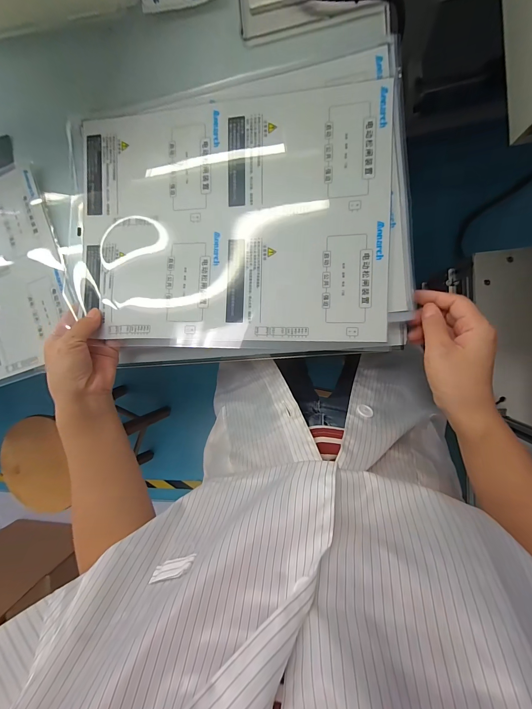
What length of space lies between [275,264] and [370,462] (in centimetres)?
23.5

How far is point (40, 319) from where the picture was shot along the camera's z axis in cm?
41.7

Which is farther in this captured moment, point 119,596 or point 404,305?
point 404,305

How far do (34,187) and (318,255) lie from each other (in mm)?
417

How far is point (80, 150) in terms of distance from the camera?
1.205ft

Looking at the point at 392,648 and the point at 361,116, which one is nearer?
the point at 392,648

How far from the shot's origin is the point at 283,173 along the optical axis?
1.057 ft

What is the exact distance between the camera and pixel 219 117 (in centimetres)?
33.1

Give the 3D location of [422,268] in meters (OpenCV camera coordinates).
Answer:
(0.473, -0.260, 0.870)

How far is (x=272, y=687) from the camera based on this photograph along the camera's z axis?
0.439ft

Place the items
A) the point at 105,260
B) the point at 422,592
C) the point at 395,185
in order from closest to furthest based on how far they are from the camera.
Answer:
the point at 422,592 → the point at 395,185 → the point at 105,260

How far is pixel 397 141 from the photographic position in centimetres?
30.1

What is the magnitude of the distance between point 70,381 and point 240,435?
0.664 ft

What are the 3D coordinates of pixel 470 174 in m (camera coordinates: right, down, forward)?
(0.520, -0.457, 0.735)

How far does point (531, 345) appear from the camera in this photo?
1.854 ft

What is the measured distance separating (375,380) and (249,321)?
20.6cm

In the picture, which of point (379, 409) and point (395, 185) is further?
point (379, 409)

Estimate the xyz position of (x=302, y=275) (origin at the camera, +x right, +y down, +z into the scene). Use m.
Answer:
(0.042, -0.088, 0.322)

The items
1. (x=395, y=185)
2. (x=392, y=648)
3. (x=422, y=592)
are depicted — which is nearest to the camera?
(x=392, y=648)

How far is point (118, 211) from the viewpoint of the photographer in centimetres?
36.0

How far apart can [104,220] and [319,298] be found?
28.1 centimetres

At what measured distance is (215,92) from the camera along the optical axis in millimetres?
332

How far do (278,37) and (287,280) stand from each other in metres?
0.301
